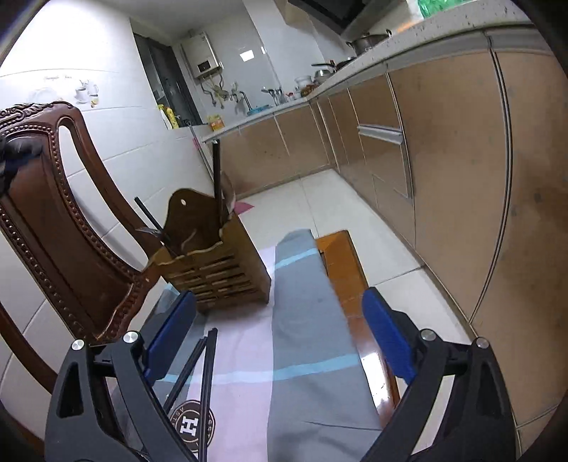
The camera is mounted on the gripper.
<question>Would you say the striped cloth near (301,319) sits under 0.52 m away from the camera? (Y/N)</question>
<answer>Y.</answer>
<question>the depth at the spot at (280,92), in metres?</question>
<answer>In camera coordinates, the spot at (280,92) has a depth of 1.98 m.</answer>
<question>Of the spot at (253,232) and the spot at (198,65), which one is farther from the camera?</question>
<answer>Of the spot at (198,65) and the spot at (253,232), the one sitting further away is the spot at (198,65).</answer>
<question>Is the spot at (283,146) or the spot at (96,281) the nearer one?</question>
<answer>Measured from the camera, the closer of the spot at (283,146) and the spot at (96,281) is the spot at (96,281).</answer>
